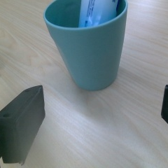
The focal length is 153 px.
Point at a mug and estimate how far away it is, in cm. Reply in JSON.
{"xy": [90, 45], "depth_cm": 14.3}
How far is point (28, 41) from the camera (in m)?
0.311
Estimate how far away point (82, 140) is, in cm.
17.0
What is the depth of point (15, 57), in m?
0.282
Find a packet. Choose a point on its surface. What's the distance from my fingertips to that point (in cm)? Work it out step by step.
Where the fingertips would meet: at (101, 92), depth ≈ 11.2 cm
Packet: at (99, 10), depth ≈ 15.2 cm
Forward = object depth − fingertip depth = 15.2 − 11.2 = 4.0 cm
Right of the fingertips ≈ 0.1 cm
Down from the fingertips ≈ -8.0 cm
Distance = √(forward² + right² + down²) = √(4.0² + 0.1² + (-8.0)²) = 8.9 cm
